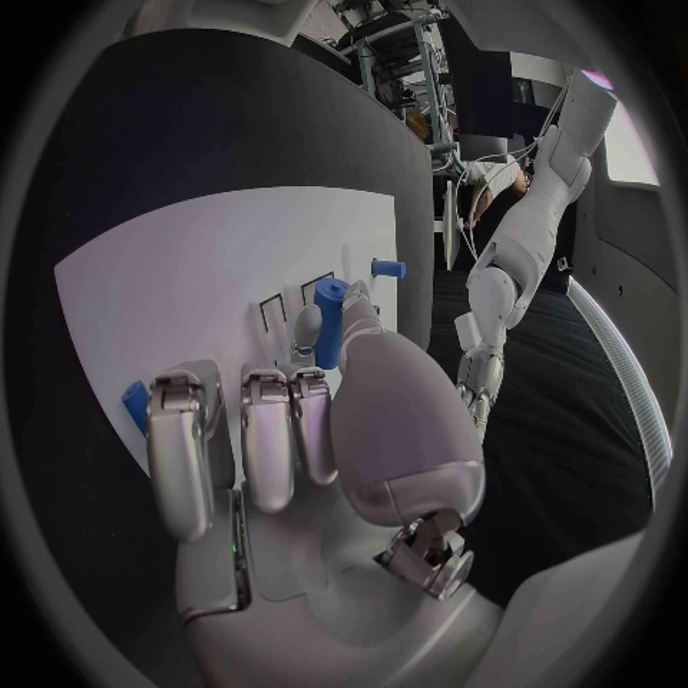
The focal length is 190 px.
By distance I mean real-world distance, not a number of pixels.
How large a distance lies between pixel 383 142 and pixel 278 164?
223 millimetres

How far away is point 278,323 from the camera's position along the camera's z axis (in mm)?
148

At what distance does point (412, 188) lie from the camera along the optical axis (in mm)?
361

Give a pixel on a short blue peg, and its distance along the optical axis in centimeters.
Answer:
(387, 268), 22.9 centimeters

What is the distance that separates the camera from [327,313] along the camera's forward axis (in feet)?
0.483

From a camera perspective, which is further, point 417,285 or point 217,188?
point 417,285

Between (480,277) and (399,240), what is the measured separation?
157 millimetres

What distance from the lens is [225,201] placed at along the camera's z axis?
101mm

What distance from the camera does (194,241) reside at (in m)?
0.091

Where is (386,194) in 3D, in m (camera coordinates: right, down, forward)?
(0.077, -0.193, 0.270)

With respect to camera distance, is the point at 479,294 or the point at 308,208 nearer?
the point at 308,208

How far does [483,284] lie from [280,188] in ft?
1.005

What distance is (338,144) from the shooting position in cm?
17.2

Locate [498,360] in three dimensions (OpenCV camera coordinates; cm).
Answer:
(27.9, 2.4, 27.0)

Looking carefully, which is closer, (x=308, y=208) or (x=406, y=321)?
(x=308, y=208)

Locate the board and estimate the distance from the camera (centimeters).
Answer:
(187, 288), 9.3 centimeters

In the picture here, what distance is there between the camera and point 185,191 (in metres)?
0.079

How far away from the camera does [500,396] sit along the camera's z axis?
33.51 inches

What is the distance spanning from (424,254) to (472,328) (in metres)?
0.299
